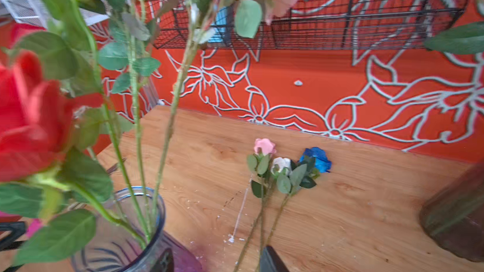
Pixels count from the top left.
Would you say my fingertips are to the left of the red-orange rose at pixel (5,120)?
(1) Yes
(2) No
2
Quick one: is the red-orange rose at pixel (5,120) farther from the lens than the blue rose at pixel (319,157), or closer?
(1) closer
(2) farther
1
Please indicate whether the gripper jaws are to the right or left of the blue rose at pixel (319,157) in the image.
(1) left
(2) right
1
